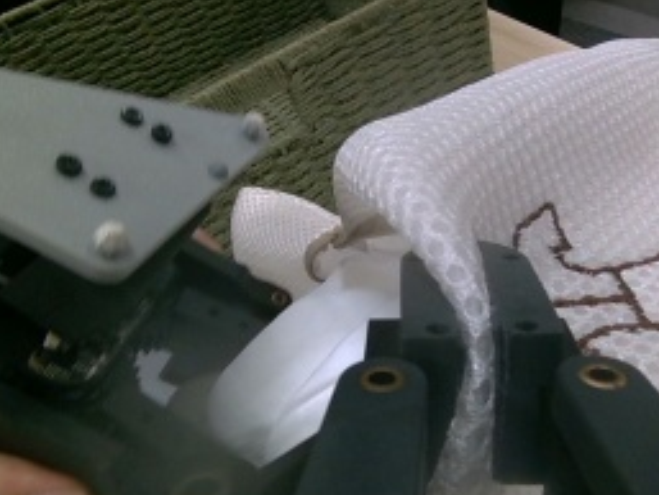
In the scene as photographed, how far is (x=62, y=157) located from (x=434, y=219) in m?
0.078

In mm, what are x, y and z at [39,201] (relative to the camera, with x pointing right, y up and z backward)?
(-55, 9, -117)

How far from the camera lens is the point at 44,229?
0.115 m

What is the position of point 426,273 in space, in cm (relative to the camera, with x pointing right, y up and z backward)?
(1.8, -0.5, -9.8)

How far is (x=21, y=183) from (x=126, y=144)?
23 mm

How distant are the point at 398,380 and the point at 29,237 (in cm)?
8.0

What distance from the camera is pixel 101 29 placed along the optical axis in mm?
505

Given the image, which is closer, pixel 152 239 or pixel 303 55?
pixel 152 239

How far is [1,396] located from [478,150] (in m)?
0.130

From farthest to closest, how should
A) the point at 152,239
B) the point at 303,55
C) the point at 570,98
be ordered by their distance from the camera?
the point at 303,55, the point at 570,98, the point at 152,239

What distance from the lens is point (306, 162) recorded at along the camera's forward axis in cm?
36.0

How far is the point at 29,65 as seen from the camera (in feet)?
1.625

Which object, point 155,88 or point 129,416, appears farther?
point 155,88

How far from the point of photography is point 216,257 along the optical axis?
191 mm

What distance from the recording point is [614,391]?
6.4cm

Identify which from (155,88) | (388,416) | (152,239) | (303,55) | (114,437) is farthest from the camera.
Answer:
(155,88)

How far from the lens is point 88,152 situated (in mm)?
128

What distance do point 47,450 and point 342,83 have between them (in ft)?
0.865

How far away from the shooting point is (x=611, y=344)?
0.155m

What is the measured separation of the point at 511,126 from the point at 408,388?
4.47 inches

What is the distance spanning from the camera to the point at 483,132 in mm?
152

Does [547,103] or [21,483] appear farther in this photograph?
[547,103]

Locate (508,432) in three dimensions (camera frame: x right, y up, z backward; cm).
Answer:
(2.7, -2.7, -7.9)
